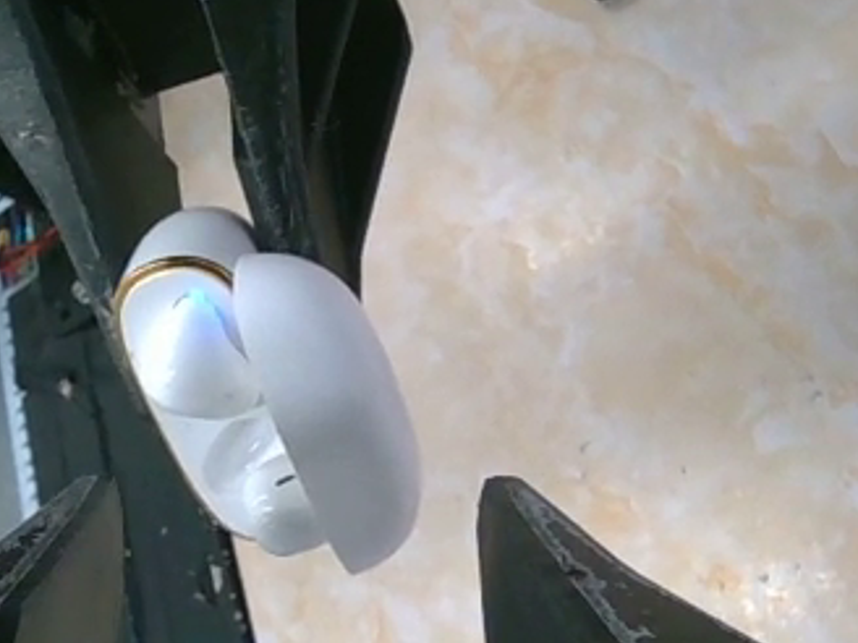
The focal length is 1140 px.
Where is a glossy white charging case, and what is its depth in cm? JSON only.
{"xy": [249, 338], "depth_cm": 15.0}
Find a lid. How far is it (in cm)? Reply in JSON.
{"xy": [333, 398], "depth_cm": 15.0}
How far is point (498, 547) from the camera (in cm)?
13.4
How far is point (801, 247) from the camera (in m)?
0.41
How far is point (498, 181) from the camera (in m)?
0.50
